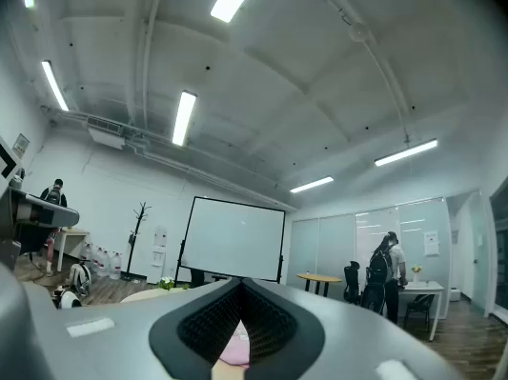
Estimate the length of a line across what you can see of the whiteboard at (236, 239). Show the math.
Physical size ≈ 119.2 cm
Edges: (185, 232), (282, 246)
Size in the image = √((282 − 185)² + (246 − 232)²) = 98 px
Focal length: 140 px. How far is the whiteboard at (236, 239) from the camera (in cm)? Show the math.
Distance from the camera = focal length × physical size ÷ size in the image = 140 × 119.2 ÷ 98 = 170.3 cm
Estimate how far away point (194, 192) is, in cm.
372.6
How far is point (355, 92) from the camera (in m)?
1.65
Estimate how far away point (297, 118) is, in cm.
251.8
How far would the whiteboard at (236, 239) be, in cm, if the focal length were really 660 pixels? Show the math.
Distance from the camera = focal length × physical size ÷ size in the image = 660 × 119.2 ÷ 98 = 802.8 cm
